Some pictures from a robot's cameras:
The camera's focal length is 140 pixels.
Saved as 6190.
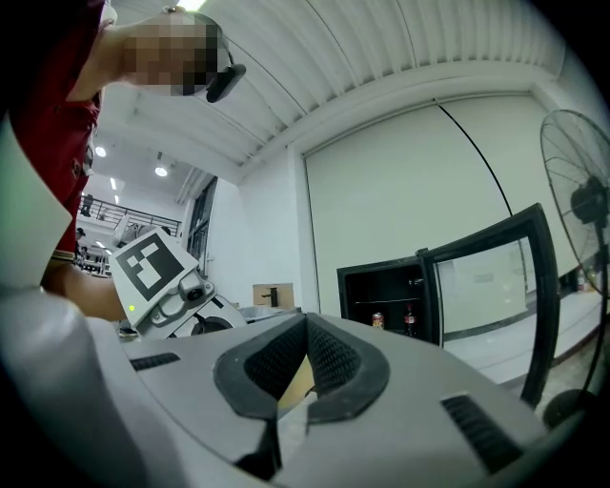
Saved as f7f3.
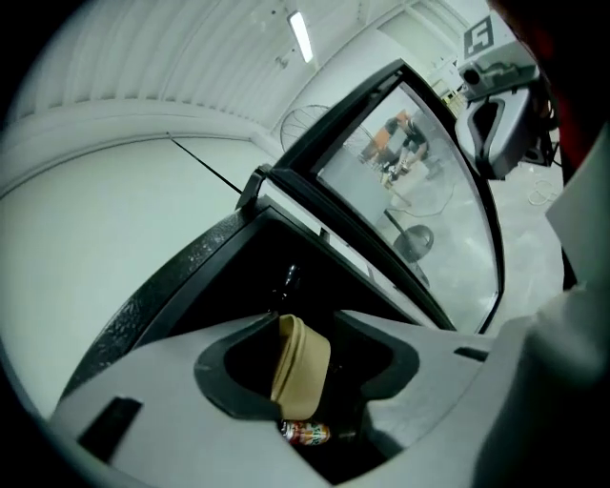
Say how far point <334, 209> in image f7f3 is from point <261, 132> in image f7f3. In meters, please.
3.45 metres
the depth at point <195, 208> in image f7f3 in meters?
0.79 metres
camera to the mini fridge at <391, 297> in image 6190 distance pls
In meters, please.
0.71 metres
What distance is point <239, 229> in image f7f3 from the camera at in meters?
0.13 metres
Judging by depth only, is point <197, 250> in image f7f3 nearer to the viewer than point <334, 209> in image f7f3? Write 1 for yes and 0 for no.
1
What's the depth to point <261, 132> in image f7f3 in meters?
2.51 metres
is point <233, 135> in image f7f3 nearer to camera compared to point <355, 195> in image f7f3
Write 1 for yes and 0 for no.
0
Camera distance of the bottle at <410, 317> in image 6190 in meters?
0.58 metres
